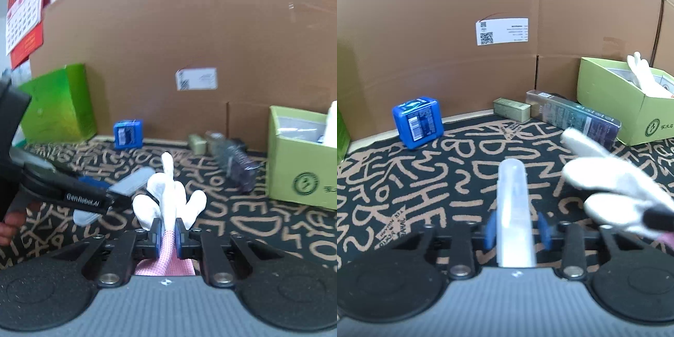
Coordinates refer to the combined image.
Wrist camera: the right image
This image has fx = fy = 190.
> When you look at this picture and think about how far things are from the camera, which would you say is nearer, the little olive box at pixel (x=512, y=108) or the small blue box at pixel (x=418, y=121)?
small blue box
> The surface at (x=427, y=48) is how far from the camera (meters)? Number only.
0.226
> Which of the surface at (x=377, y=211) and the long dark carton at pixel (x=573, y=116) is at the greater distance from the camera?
long dark carton at pixel (x=573, y=116)
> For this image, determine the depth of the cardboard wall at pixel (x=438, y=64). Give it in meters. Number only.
0.249
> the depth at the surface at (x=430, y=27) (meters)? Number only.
0.204
